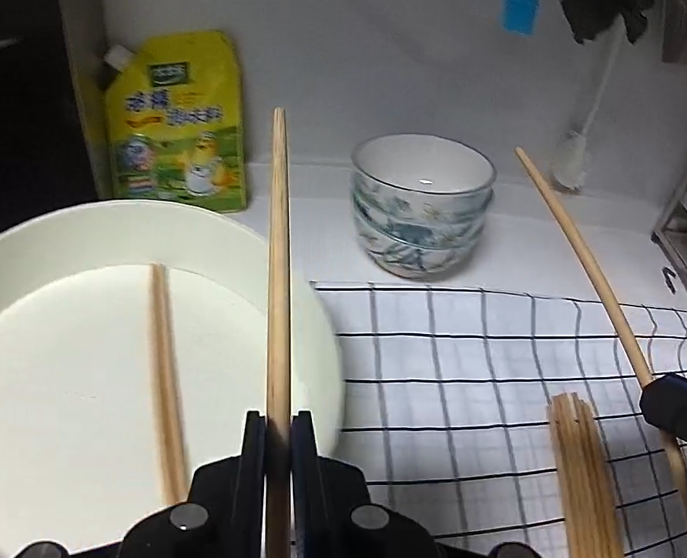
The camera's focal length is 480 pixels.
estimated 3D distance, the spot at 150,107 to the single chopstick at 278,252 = 30.5 centimeters
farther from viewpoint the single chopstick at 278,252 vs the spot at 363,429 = the spot at 363,429
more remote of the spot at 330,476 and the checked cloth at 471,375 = the checked cloth at 471,375
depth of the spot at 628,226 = 53.8 centimeters
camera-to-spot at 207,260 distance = 33.9 centimeters
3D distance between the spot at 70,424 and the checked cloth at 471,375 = 28.8 centimeters
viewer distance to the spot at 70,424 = 24.9 centimeters
